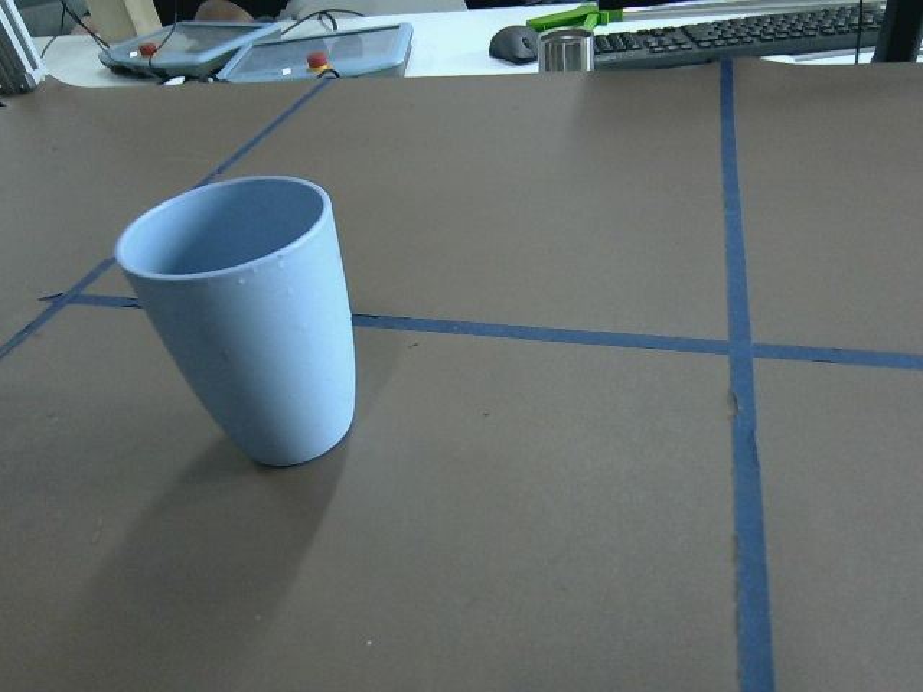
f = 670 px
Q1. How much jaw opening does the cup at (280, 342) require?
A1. Around 7.0 centimeters

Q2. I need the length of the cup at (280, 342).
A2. Around 12.0 centimeters

